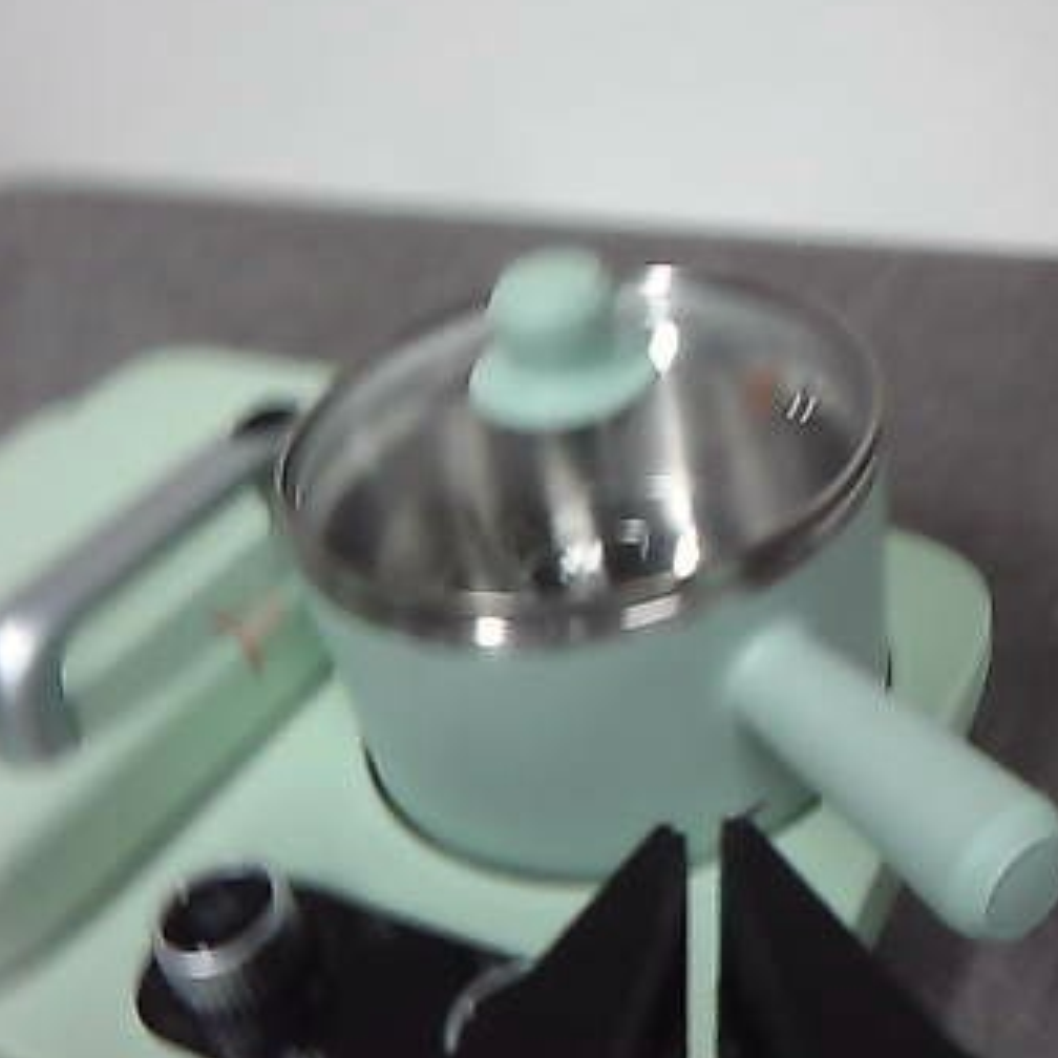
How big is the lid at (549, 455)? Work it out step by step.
Real span ≈ 15.6 cm
Opposite edges: (299, 553), (854, 337)
Apparent span = √((854 − 299)² + (553 − 337)²) = 596 px
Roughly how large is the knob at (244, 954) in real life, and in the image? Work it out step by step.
Real span ≈ 3.5 cm
Opposite edges: (190, 882), (275, 996)
Apparent span = √((275 − 190)² + (996 − 882)²) = 142 px
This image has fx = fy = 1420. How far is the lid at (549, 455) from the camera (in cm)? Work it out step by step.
Distance from the camera = focal length × real span / apparent span = 1420 × 15.6 / 596 = 37.2 cm
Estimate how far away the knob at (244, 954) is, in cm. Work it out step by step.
Distance from the camera = focal length × real span / apparent span = 1420 × 3.5 / 142 = 35.0 cm
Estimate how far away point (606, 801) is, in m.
0.34
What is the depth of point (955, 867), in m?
0.27
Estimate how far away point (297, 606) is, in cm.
42.4
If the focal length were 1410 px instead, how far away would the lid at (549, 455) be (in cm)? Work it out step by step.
Distance from the camera = focal length × real span / apparent span = 1410 × 15.6 / 596 = 36.9 cm
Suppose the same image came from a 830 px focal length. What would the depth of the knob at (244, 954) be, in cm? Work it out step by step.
Distance from the camera = focal length × real span / apparent span = 830 × 3.5 / 142 = 20.5 cm
